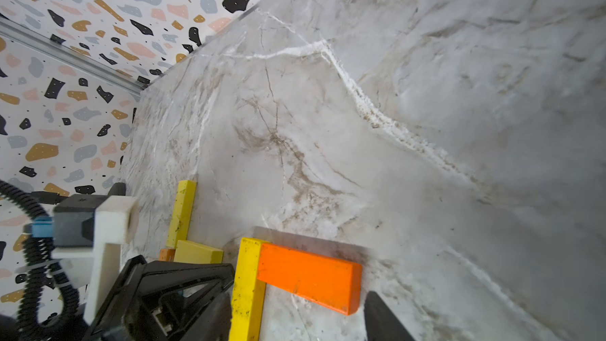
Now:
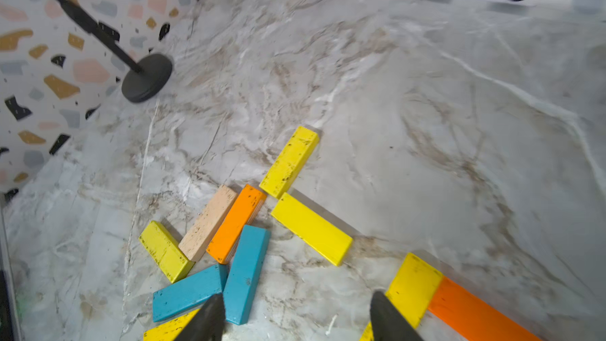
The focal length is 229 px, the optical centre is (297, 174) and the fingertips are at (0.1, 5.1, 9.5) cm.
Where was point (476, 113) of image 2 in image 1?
[271, 89]
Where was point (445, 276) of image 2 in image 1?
[264, 243]
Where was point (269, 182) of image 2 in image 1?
[169, 238]
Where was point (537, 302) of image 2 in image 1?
[330, 221]
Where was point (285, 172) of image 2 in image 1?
[176, 223]
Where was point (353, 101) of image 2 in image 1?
[209, 136]
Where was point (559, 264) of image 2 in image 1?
[337, 176]
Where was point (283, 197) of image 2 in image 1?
[177, 245]
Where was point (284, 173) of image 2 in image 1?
[176, 225]
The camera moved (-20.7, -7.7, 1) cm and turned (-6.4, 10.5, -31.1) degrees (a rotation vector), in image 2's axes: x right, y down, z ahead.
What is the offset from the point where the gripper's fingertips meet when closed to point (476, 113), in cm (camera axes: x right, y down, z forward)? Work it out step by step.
Match in image 1: (271, 89)
Lens distortion: small
Corrected for the turn = (271, 89) rotated by (6.4, -10.5, 31.1) degrees = (286, 45)
Parallax in x = 286 - 476 = -190 px
Pixels from centre = 286 - 297 = -11 px
Depth = (focal length · move right - pixels from centre · move ahead) / parallax = (229 · (-20.7) - (-11) · 1) / (-190) = (-4740.3 - (-11)) / (-190) = -4729.3 / (-190) = 24.9 cm
Right of the camera ≈ 19.5 cm
Down from the camera ≈ -6.2 cm
Offset = (right, down, depth) - fingertips = (19.5, -6.2, 24.9) - (0.1, 5.1, 9.5) = (19.4, -11.3, 15.4) cm
Would closing now pinch that exact spot? no
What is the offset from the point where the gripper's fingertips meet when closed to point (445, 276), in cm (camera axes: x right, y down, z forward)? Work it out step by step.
Match in image 1: (264, 243)
Lens distortion: small
Corrected for the turn = (264, 243) rotated by (6.4, -10.5, 31.1) degrees = (197, 181)
Parallax in x = 197 - 445 = -248 px
Pixels from centre = 197 - 297 = -100 px
Depth = (focal length · move right - pixels from centre · move ahead) / parallax = (229 · (-20.7) - (-100) · 1) / (-248) = (-4740.3 - (-100)) / (-248) = -4640.3 / (-248) = 18.7 cm
Right of the camera ≈ 12.1 cm
Down from the camera ≈ 7.8 cm
Offset = (right, down, depth) - fingertips = (12.1, 7.8, 18.7) - (0.1, 5.1, 9.5) = (12.0, 2.7, 9.2) cm
Would closing now pinch that exact spot? no
